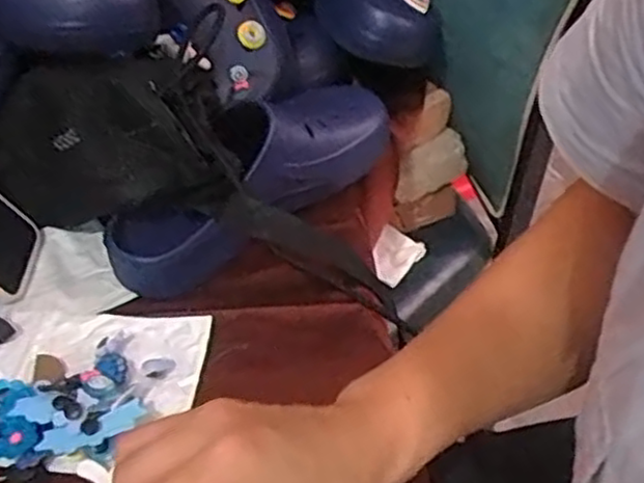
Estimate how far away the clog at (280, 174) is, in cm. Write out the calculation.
Opposite edges: (113, 268), (376, 95)
Real span ≈ 24.5 cm
Apparent span = √((376 - 113)² + (268 - 95)²) = 315 px
Focal length ≈ 730 px
Distance from the camera = focal length × real span / apparent span = 730 × 24.5 / 315 = 56.8 cm
